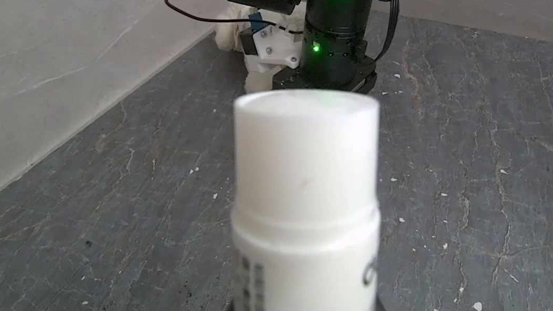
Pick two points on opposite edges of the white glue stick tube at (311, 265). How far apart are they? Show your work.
True size ~ 2.2 cm
Endpoints: (235, 265), (376, 265)
Apparent size = 376 - 235 = 141 px
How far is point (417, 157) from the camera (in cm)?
43.4
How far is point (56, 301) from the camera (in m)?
0.345
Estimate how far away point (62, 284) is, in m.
0.356
